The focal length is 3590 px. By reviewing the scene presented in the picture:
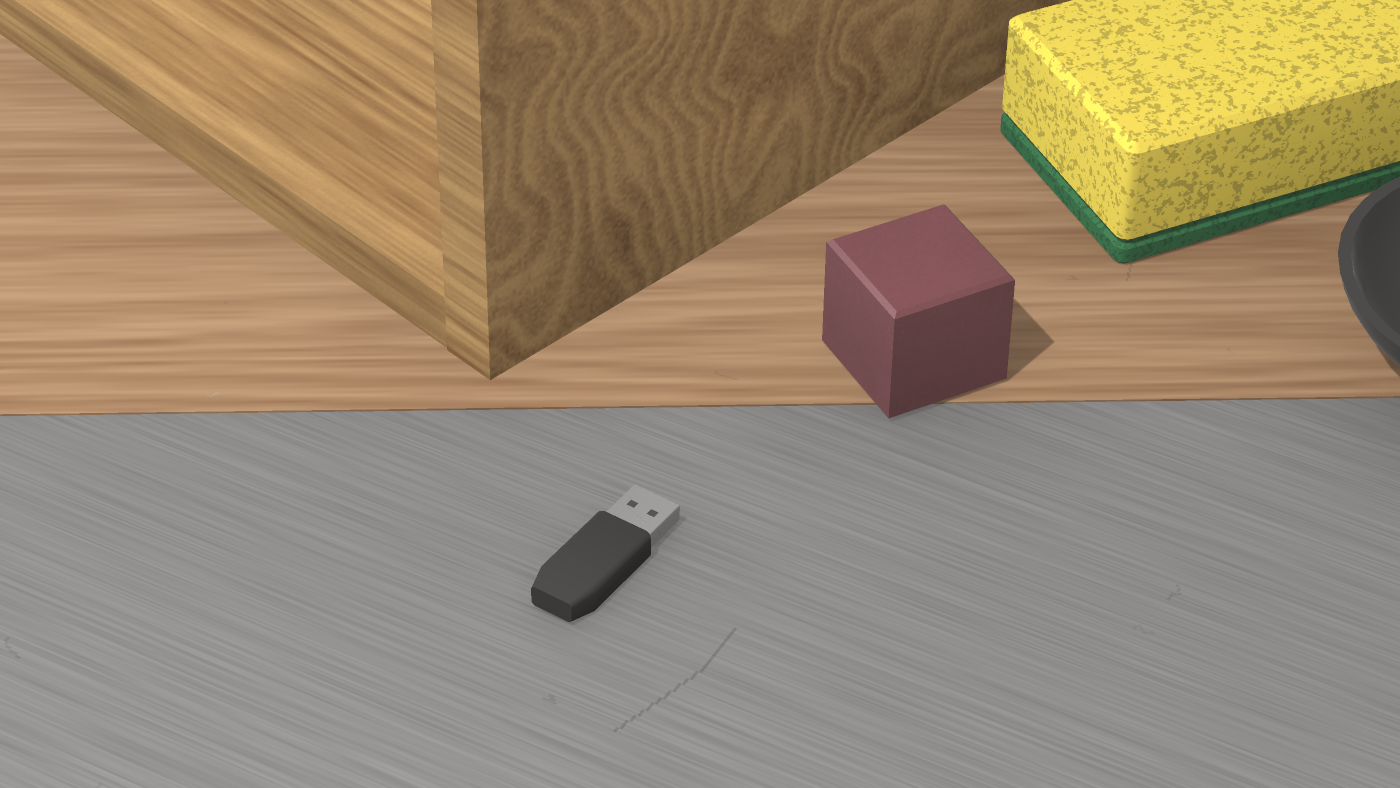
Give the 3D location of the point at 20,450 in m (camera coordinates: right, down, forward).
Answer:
(-0.150, 0.012, 0.794)

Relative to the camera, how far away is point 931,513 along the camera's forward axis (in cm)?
78.1

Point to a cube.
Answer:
[917,310]

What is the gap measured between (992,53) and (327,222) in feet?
0.581

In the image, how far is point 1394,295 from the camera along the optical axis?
2.721 ft

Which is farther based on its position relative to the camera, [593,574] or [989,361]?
[989,361]

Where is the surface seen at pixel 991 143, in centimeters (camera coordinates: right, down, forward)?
(7.2, -6.2, 88.4)

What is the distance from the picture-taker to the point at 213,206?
86.1 cm

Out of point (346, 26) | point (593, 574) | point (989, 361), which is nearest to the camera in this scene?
point (593, 574)

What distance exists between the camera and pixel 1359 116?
0.851 m

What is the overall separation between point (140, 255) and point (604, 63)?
0.132 meters

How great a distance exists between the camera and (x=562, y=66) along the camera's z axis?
2.549 ft

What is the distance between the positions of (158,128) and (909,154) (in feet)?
0.602

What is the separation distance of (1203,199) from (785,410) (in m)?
0.117

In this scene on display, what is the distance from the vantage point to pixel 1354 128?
852 millimetres

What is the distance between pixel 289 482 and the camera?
0.787m

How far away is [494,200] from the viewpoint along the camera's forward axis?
0.782 metres
